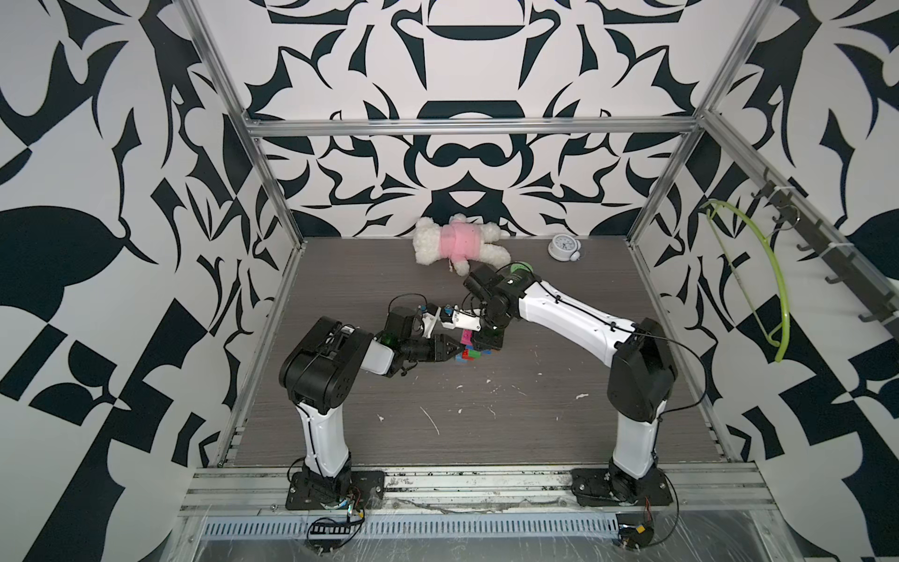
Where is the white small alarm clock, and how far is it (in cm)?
(564, 247), 116.0 cm
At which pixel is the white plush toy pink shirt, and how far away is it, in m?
(459, 240), 1.098 m
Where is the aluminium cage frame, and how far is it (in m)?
(726, 511), 0.735 m
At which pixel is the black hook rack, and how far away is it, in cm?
(824, 249), 60.7 cm
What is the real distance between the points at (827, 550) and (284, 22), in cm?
149.0
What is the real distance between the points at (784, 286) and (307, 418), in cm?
89.7
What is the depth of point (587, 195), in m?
1.147
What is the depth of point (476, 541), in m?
0.701
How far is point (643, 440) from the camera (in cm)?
57.2
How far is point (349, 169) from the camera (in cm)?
105.9
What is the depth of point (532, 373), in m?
0.926
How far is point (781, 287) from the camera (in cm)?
68.3
